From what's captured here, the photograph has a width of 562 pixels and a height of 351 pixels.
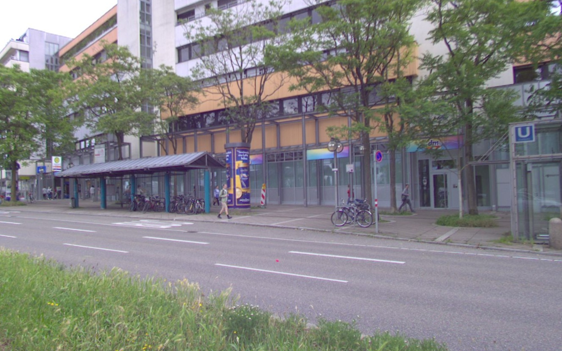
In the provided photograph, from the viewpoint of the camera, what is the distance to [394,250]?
1247 centimetres

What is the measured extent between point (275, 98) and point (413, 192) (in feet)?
41.7

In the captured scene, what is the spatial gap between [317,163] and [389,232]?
15.8 m

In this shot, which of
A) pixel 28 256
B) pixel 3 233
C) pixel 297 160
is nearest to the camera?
pixel 28 256

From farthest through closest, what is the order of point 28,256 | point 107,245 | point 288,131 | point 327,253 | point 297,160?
1. point 297,160
2. point 288,131
3. point 107,245
4. point 327,253
5. point 28,256

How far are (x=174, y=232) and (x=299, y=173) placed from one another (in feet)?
56.1

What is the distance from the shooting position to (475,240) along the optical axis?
45.9 ft

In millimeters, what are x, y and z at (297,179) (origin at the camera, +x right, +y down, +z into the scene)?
(1185, 353, 33203)

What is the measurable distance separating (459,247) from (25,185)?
64521 millimetres

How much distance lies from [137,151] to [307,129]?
1966 cm

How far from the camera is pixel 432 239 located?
14.4 metres

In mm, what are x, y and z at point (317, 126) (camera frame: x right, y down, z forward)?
(2657, -3572, 32060)

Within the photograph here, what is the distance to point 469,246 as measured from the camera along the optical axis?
12967mm

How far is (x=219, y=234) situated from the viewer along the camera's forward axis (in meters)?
17.0

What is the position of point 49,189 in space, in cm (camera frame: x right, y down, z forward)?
(-2838, 168, 4934)

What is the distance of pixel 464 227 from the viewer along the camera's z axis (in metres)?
17.8

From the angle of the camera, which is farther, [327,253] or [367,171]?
[367,171]

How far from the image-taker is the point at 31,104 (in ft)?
114

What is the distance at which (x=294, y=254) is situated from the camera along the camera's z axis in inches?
438

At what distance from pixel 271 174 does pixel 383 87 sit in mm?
15650

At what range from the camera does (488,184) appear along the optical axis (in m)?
29.1

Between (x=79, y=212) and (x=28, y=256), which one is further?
(x=79, y=212)

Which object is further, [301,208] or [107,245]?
[301,208]
